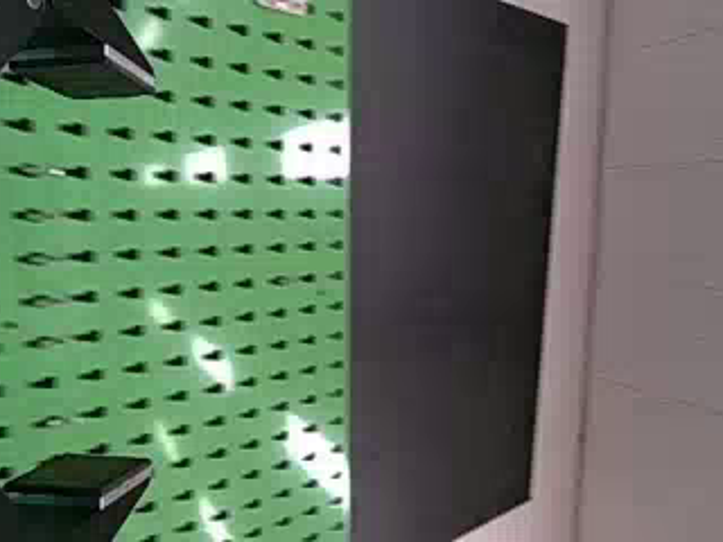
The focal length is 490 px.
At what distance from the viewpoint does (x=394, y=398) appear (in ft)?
3.197

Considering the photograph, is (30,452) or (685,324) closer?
(30,452)

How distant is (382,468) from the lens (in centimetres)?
98.2

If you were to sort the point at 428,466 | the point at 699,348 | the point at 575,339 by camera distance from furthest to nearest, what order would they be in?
the point at 575,339 > the point at 699,348 > the point at 428,466

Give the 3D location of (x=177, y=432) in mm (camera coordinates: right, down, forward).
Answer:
(-258, 228, 697)

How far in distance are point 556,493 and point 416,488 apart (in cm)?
58.1

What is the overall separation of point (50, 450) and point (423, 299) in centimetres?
64.6

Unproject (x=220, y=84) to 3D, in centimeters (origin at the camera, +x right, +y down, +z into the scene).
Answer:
(-18.7, -24.8, 65.9)

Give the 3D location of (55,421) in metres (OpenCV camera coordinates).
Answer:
(-0.375, 0.185, 0.614)

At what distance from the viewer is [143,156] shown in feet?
2.037

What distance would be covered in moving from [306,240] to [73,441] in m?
0.399

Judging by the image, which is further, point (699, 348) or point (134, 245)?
point (699, 348)

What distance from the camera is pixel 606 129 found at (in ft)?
4.191

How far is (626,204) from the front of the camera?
49.14 inches

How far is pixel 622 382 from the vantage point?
50.85 inches

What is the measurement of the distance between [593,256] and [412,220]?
680 millimetres

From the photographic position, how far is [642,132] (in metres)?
1.198

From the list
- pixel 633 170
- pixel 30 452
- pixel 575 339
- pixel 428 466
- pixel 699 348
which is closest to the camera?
pixel 30 452

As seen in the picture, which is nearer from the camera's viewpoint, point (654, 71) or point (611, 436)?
point (654, 71)

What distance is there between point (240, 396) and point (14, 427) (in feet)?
0.877

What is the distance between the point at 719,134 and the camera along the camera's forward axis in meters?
1.056

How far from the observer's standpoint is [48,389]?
596 millimetres

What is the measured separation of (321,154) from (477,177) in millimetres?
396
